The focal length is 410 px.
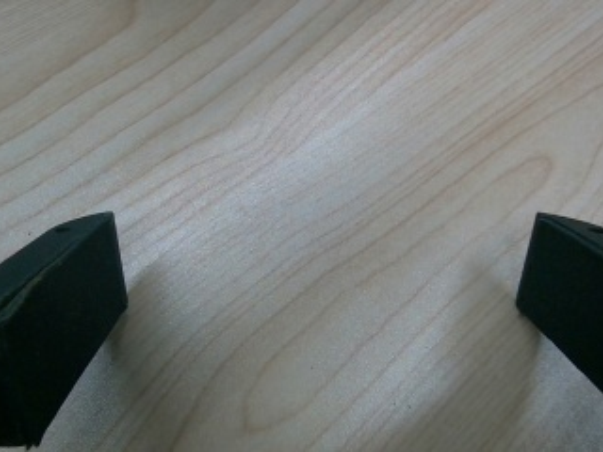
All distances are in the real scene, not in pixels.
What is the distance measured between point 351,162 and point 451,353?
56 mm

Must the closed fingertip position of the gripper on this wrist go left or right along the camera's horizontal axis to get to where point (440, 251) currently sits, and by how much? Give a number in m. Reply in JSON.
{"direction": "right", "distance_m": 0.029}

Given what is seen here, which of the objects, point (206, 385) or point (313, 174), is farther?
point (313, 174)

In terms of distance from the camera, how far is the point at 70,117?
0.119m

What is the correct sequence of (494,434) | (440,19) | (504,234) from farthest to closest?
(440,19)
(504,234)
(494,434)

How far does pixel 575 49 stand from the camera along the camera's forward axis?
5.43 inches

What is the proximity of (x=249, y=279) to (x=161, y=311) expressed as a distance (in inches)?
0.88

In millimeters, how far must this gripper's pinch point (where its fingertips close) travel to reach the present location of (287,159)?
24

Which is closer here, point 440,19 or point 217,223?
point 217,223

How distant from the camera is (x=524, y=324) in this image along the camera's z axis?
0.099m

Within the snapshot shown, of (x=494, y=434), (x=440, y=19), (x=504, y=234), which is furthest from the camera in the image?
(x=440, y=19)

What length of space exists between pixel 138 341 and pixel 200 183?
4.4cm

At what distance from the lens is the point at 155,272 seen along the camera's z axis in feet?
0.331

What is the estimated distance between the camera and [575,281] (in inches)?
2.98

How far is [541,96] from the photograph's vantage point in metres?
0.129

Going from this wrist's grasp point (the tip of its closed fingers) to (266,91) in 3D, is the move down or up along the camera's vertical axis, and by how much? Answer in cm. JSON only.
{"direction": "up", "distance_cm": 4.3}

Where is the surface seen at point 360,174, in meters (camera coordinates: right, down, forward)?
(0.016, -0.014, 0.115)

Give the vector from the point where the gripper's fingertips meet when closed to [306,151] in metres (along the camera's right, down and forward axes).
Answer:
(-0.005, -0.023, 0.005)

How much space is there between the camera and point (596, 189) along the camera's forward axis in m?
0.116

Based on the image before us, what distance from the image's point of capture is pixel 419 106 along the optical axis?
0.126 meters

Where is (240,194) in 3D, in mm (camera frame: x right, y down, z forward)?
(-17, -8, 111)

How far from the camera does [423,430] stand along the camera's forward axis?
0.089 m

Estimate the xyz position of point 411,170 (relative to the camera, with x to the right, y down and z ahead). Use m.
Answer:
(0.031, -0.016, 0.116)

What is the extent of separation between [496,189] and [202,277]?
8.3 centimetres

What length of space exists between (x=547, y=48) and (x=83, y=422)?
172 millimetres

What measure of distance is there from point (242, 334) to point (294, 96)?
0.237ft
